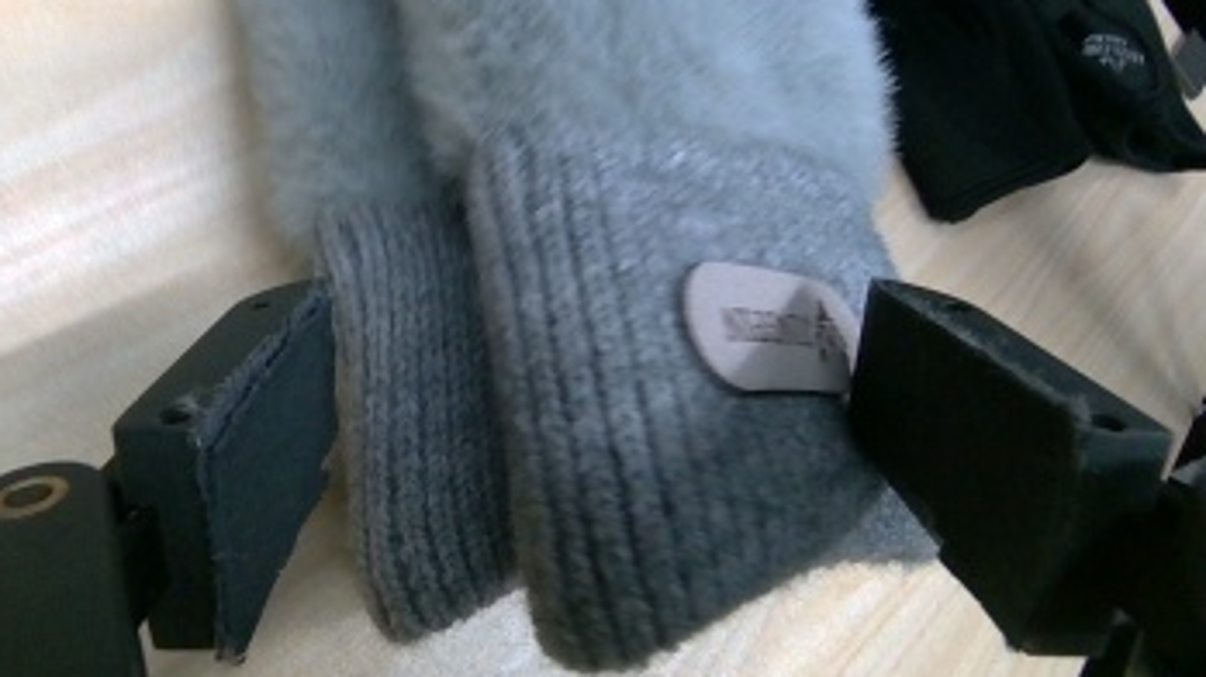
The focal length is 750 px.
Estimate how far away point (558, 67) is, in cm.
11.0
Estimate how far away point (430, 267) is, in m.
0.119
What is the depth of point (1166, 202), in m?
0.291
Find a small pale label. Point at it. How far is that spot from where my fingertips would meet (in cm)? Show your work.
Where the fingertips would meet: at (597, 322), depth ≈ 11.2 cm
Small pale label: at (768, 322), depth ≈ 10.6 cm
Ahead = object depth − fingertip depth = 10.6 − 11.2 = -0.6 cm
Right of the fingertips ≈ 2.4 cm
Down from the fingertips ≈ 0.0 cm
Distance = √(ahead² + right² + down²) = √((-0.6)² + 2.4² + 0.0²) = 2.5 cm
